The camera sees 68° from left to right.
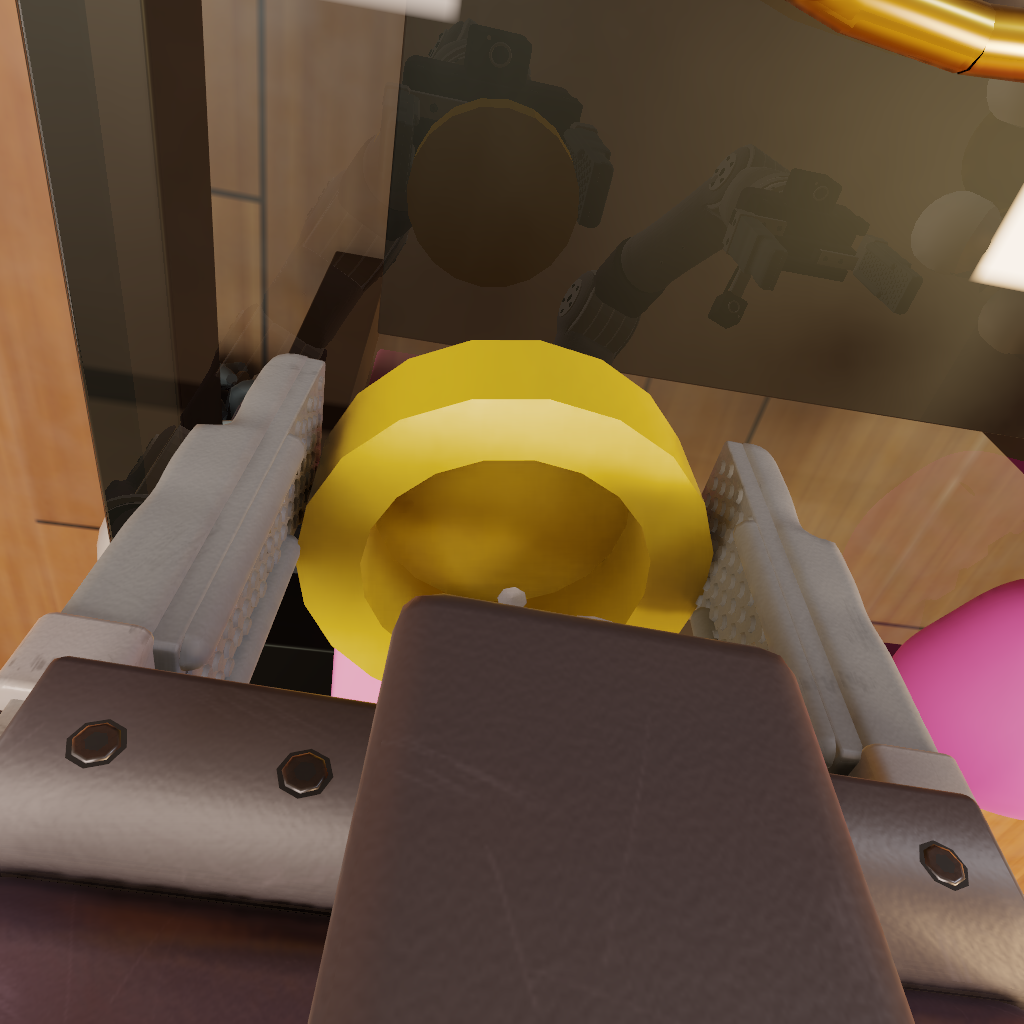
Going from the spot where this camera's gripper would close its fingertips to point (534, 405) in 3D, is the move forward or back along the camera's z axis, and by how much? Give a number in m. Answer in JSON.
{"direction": "back", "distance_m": 0.036}

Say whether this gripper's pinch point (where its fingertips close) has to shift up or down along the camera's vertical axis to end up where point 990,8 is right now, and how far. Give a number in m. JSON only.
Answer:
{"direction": "up", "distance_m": 0.115}

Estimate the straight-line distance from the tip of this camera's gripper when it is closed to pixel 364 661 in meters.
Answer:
0.05

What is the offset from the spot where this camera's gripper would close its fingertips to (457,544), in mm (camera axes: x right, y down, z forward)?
(-13, 19, 10)

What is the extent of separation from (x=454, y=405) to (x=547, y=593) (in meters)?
0.07

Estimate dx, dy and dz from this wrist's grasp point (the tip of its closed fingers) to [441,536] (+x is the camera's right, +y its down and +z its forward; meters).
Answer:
(-0.017, 0.017, 0.009)

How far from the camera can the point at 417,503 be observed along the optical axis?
0.527 ft

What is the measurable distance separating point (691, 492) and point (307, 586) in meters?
0.07

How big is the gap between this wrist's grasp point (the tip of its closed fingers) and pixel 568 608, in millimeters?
38

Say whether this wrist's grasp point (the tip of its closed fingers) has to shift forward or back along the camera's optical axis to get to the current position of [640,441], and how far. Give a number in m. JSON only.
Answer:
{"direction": "back", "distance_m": 0.031}

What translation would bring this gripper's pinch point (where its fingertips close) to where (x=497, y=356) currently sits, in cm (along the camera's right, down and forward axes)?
(-0.4, -1.6, -2.5)

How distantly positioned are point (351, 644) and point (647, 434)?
2.92 inches

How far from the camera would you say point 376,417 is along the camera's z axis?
130 mm

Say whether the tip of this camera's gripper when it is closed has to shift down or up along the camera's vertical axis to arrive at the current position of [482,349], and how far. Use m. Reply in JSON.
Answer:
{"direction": "up", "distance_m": 0.018}

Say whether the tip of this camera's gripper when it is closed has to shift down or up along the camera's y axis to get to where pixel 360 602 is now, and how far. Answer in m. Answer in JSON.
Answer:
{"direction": "down", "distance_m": 0.029}

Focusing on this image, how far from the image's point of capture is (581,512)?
0.538 feet

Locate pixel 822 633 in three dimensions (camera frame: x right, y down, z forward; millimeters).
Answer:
(46, 18, 110)

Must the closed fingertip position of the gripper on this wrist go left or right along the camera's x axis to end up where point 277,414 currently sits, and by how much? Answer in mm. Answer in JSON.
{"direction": "left", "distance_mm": 41}

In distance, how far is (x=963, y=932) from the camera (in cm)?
6.7

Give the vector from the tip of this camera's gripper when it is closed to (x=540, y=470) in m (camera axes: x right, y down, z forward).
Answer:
(0.005, 0.003, -0.001)
